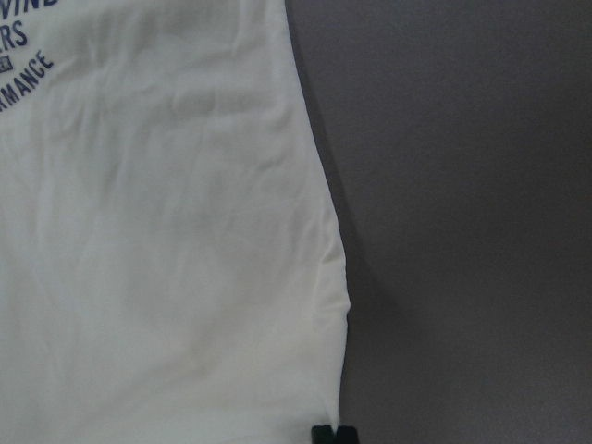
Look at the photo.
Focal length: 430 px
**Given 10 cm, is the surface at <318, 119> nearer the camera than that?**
no

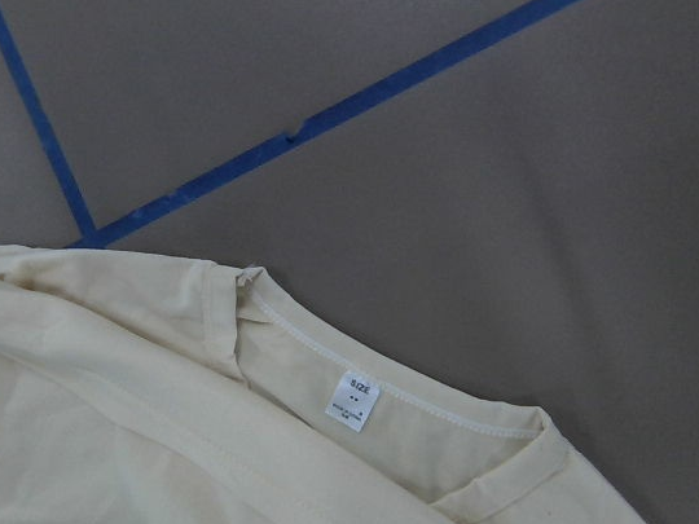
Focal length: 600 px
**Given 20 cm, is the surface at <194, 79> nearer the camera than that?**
no

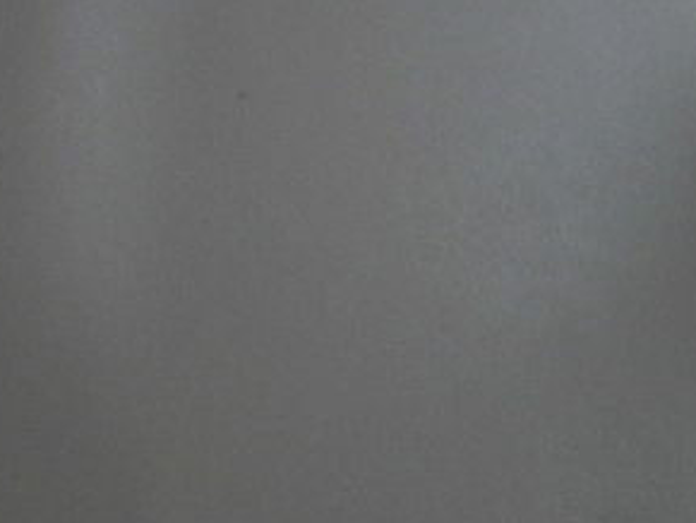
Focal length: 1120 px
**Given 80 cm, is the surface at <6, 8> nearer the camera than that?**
yes

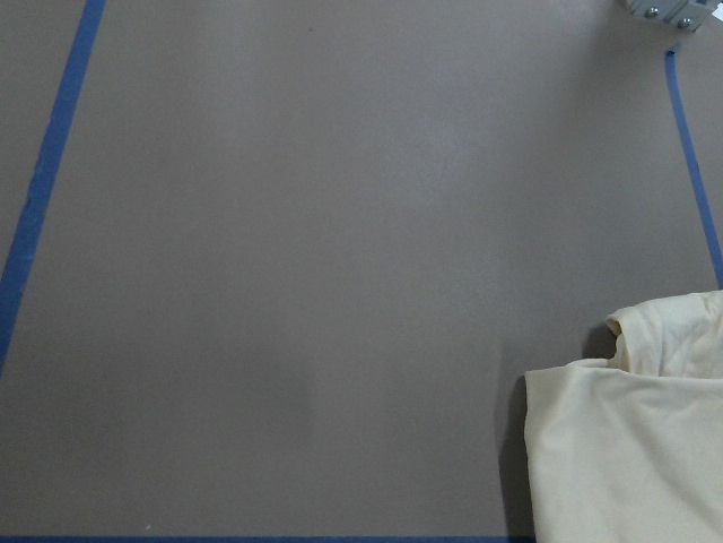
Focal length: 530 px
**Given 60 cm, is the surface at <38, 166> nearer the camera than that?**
yes

